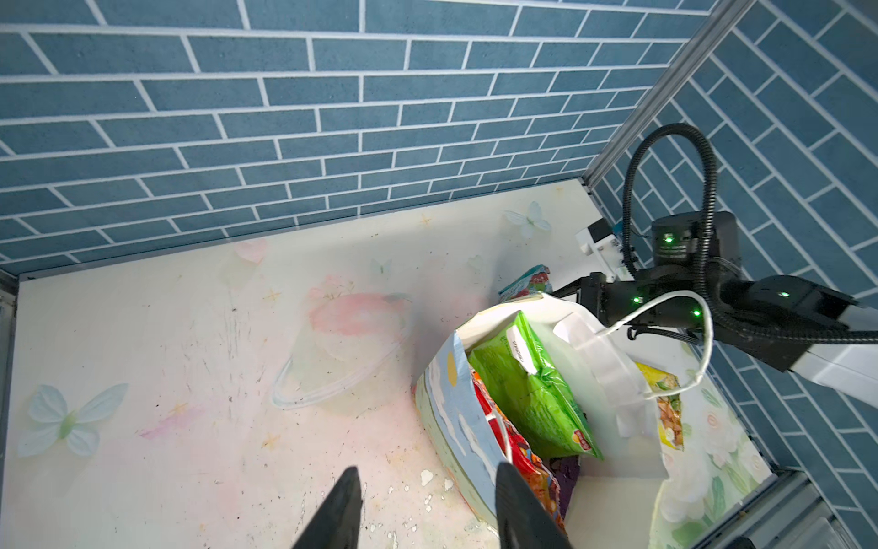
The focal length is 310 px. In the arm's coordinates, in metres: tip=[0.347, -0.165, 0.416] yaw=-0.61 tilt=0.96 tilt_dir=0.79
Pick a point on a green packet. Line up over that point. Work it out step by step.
Green packet: at (528, 390)
Going straight down, the gripper lands at: (365, 465)
Gap right in the image ≈ 0.171 m
Gap up in the image ≈ 0.071 m
Image right, in the arm's axes = (cos(yaw), sin(yaw)) = (cos(-0.61), sin(-0.61)) = (0.820, -0.573)
Image up, in the arm's axes = (-sin(yaw), cos(yaw)) = (0.573, 0.820)
Move = gap right × image right + gap up × image up = 0.171 × (0.820, -0.573) + 0.071 × (0.573, 0.820) = (0.181, -0.040) m
New position = tip + move = (0.347, -0.165) + (0.181, -0.040) = (0.528, -0.205) m
Distance to move = √(0.181² + (-0.040)²) = 0.185 m
Lined up before the move (within 0.02 m)? 0.185 ≥ 0.02, so no
